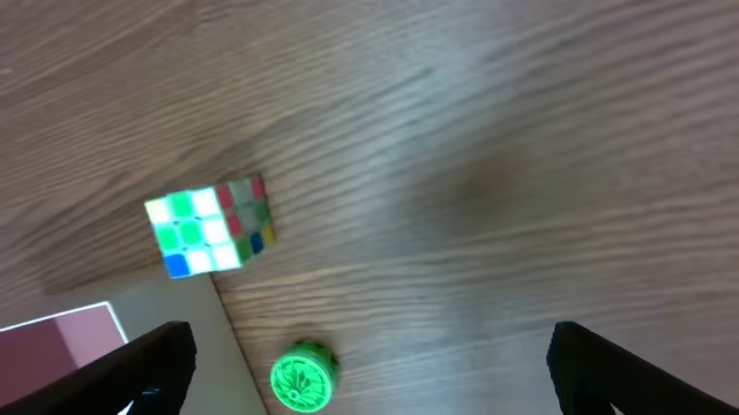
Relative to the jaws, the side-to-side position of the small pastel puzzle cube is 10.0 cm left.
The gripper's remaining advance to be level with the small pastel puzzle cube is 14.2 cm.
